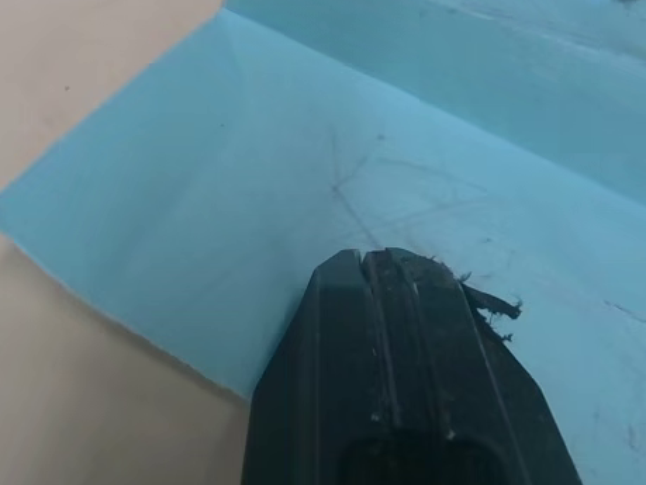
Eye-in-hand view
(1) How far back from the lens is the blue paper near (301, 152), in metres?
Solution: I'd estimate 0.108 m.
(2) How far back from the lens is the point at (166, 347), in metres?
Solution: I'd estimate 0.087 m.
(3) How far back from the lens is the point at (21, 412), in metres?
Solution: I'd estimate 0.087 m.
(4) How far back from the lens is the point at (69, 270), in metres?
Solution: I'd estimate 0.090 m.
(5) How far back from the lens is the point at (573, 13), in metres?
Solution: I'd estimate 0.114 m.
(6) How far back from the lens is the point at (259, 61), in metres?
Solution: I'd estimate 0.116 m.
